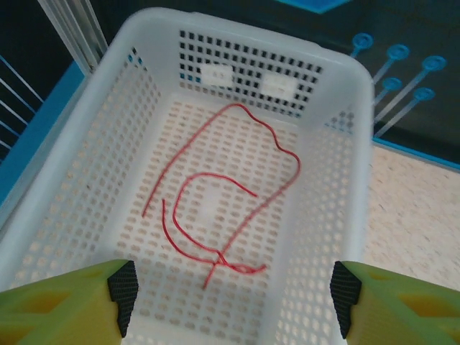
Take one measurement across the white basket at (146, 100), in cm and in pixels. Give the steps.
Actual size ≈ 26.5 cm
Edges: (52, 151), (363, 228)
Apparent size = √((363 − 52)² + (228 − 151)²) = 320 px
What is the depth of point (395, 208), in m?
0.350
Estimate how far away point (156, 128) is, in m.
0.355
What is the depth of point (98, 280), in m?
0.074
